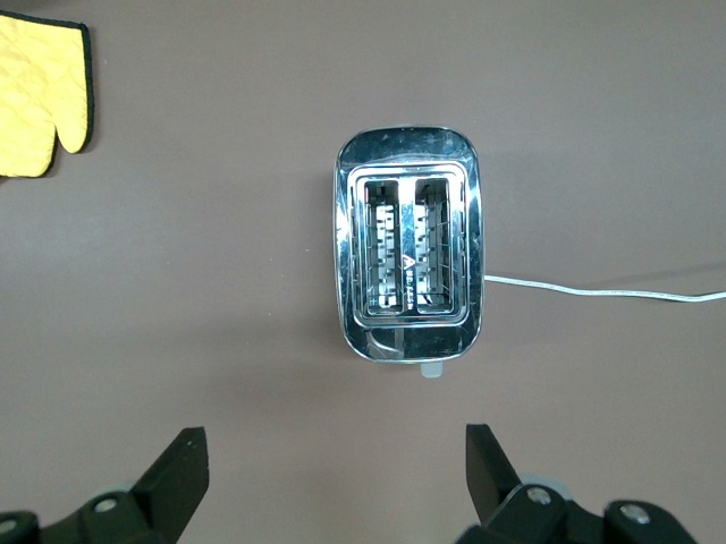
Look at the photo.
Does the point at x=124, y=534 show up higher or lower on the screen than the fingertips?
lower
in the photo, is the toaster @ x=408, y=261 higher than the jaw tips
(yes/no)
yes
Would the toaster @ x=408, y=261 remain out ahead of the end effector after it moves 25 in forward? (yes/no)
no
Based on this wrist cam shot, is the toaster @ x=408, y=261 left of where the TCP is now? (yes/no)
no
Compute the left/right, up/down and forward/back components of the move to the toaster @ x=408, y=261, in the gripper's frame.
2.3 in right, then 1.5 in up, then 11.7 in forward
